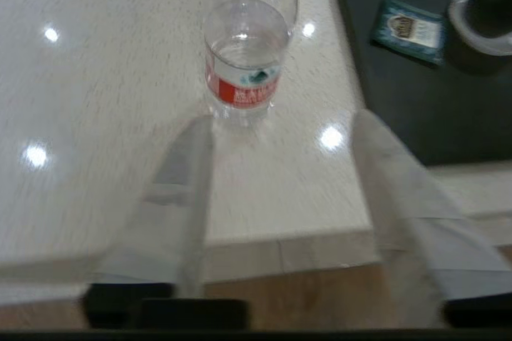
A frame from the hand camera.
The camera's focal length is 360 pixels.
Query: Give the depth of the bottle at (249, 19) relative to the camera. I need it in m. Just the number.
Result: 0.256
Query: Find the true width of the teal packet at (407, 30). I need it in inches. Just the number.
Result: 3.5
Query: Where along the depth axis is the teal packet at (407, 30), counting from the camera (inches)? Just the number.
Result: 18.0
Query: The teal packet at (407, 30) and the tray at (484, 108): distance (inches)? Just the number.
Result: 5.2
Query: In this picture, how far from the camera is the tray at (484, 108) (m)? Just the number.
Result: 0.430
